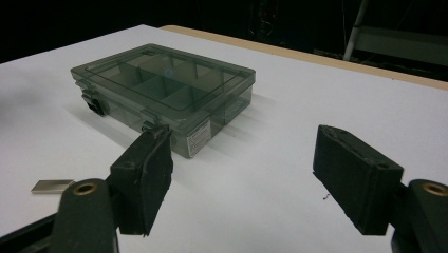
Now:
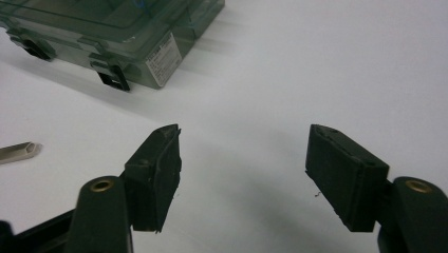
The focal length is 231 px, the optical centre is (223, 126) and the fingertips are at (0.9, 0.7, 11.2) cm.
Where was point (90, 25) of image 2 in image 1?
[151, 102]
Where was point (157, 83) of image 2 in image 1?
[189, 154]
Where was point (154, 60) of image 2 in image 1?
[192, 136]
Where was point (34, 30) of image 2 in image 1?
[105, 94]
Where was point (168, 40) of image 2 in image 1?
[205, 124]
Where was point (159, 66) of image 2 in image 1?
[194, 142]
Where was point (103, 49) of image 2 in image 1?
[157, 120]
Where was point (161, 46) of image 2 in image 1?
[200, 127]
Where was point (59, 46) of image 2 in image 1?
[119, 109]
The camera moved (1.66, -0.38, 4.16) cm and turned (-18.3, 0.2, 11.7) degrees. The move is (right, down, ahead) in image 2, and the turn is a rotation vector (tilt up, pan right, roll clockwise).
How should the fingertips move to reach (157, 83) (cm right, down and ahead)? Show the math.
Match in image 1: (189, 154)
Lens distortion: small
With the camera's turn undone = (189, 154) rotated by (18.3, -0.2, -11.7) degrees = (187, 87)
Disparity in x = 187 - 157 = 30 px
Pixels from centre = 187 - 223 = -36 px
Depth = (focal length × move right - pixels from centre × move ahead) / disparity = (231 × 1.66 - (-36) × 4.16) / 30 = (383.46 - (-149.76)) / 30 = 533.22 / 30 = 17.8 cm
Right of the camera = (x - centre x) × depth / focal length = (157 - 223) × 17.8 / 231 = -5.1 cm
Down from the camera = (y - centre y) × depth / focal length = (83 - 126) × 17.8 / 231 = -3.3 cm
From the fingertips = (right, down, depth) - fingertips = (-5.1, -3.3, 17.8) - (0.9, 0.7, 11.2) = (-6.0, -4.0, 6.6) cm
Would the fingertips close on that exact spot? no
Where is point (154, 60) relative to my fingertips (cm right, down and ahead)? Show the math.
Match in image 1: (192, 136)
Lens distortion: small
With the camera's turn undone = (192, 136) rotated by (18.3, -0.2, -11.7) degrees = (185, 68)
Disparity in x = 185 - 154 = 31 px
Pixels from centre = 185 - 223 = -38 px
Depth = (focal length × move right - pixels from centre × move ahead) / disparity = (231 × 1.66 - (-38) × 4.16) / 31 = (383.46 - (-158.08)) / 31 = 541.54 / 31 = 17.5 cm
Right of the camera = (x - centre x) × depth / focal length = (154 - 223) × 17.5 / 231 = -5.2 cm
Down from the camera = (y - centre y) × depth / focal length = (60 - 126) × 17.5 / 231 = -5.0 cm
From the fingertips = (right, down, depth) - fingertips = (-5.2, -5.0, 17.5) - (0.9, 0.7, 11.2) = (-6.1, -5.7, 6.3) cm
Would the fingertips close on that exact spot? no
